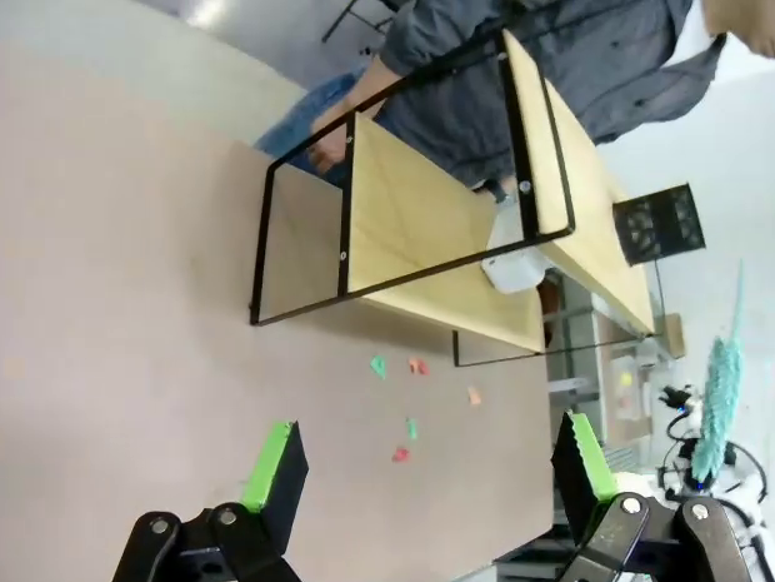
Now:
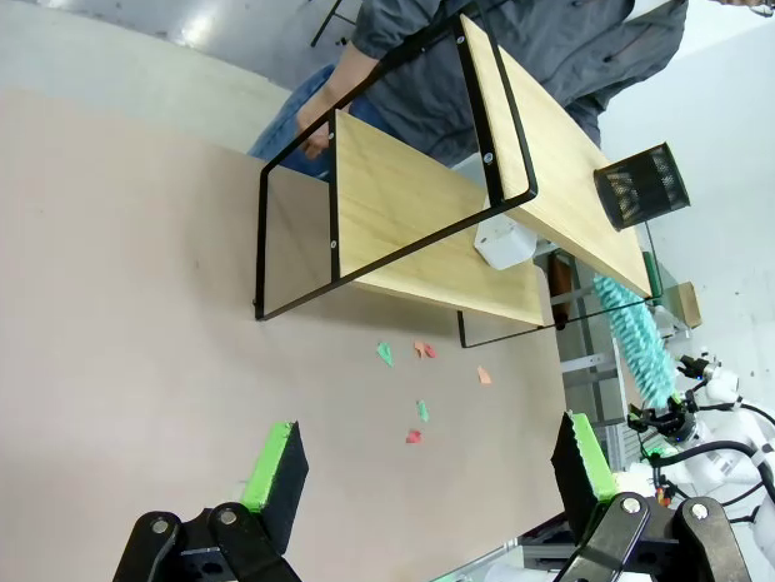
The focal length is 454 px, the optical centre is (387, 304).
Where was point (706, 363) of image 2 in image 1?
[688, 395]
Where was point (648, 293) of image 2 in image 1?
[650, 330]
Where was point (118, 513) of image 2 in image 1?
[93, 519]
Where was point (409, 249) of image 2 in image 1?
[427, 272]
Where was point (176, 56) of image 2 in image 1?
[186, 37]
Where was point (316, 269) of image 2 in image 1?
[317, 276]
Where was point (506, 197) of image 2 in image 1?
[542, 230]
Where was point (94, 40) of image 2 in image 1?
[105, 13]
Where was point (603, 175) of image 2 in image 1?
[621, 209]
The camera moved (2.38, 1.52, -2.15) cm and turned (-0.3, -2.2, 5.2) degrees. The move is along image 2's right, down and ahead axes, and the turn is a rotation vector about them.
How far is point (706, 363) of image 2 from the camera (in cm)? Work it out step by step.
Match in image 1: (688, 395)
Lens distortion: too large to triangulate
Depth ≈ 170.5 cm
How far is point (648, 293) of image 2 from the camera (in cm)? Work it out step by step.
Match in image 1: (650, 330)
Lens distortion: too large to triangulate
Depth ≈ 54.5 cm
